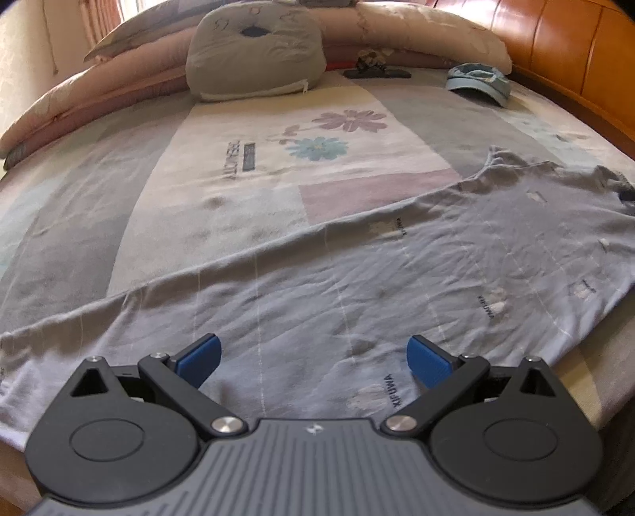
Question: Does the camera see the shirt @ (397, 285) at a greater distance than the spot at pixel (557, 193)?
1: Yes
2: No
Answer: 2

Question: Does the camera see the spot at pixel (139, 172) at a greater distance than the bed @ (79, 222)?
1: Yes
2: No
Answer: 1

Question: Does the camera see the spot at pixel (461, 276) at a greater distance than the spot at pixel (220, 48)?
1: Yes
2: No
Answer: 2

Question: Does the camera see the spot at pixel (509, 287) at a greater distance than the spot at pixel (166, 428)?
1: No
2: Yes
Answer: 2

